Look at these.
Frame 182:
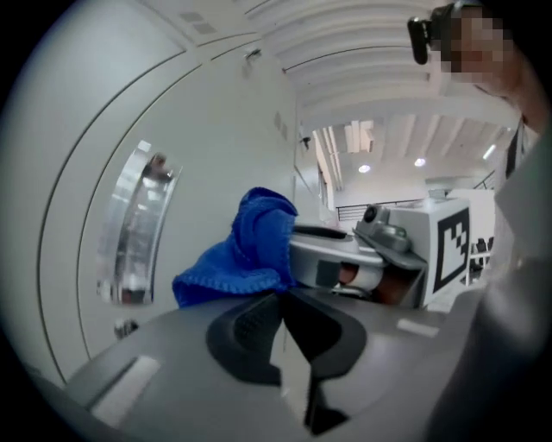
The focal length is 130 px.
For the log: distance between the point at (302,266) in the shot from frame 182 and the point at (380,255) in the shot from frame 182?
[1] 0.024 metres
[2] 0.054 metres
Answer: [2] 0.054 metres
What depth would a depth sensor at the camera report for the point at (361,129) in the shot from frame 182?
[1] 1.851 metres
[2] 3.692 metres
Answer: [2] 3.692 metres
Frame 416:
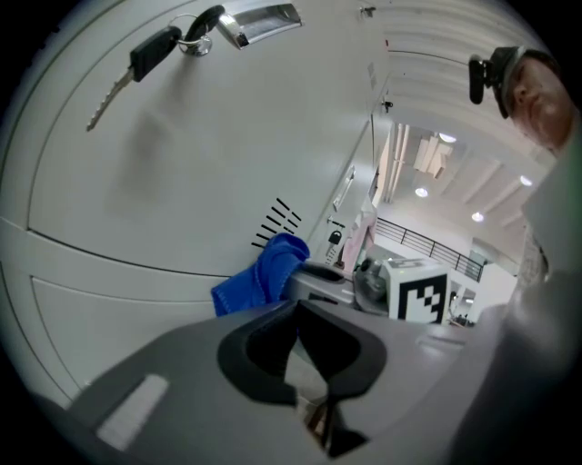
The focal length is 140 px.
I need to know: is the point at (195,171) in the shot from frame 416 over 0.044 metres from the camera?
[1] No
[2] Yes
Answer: [2] Yes
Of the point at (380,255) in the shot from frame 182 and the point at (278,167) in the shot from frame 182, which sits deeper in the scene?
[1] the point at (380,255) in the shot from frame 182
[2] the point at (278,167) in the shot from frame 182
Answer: [2] the point at (278,167) in the shot from frame 182
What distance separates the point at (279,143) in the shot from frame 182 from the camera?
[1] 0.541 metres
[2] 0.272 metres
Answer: [2] 0.272 metres
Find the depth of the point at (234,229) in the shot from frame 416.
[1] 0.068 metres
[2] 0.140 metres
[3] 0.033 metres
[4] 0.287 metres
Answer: [2] 0.140 metres
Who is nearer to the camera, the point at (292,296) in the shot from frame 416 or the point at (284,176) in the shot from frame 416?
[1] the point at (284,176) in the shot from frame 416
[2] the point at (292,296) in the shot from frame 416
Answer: [2] the point at (292,296) in the shot from frame 416
